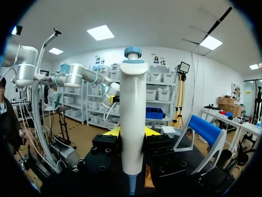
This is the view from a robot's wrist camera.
Pixel 89,106 lies at roughly 7.4ft from the camera.
The distance between the lens and pixel 113,122 is 7.0ft.
Pixel 188,32 is at a depth of 4.4ft.
Of pixel 97,48 and pixel 157,80, the camera is closer to pixel 157,80.
A straight line from pixel 157,80 to pixel 89,106 would be 6.4ft long.
Seen from the camera, of pixel 72,100 and pixel 170,74 the further one is pixel 72,100.
